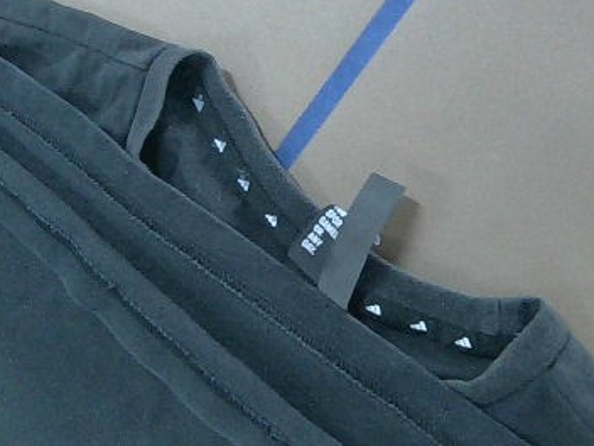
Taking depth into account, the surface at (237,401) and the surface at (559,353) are 13 centimetres apart.
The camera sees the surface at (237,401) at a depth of 33 centimetres.
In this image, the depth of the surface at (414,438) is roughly 31 centimetres.
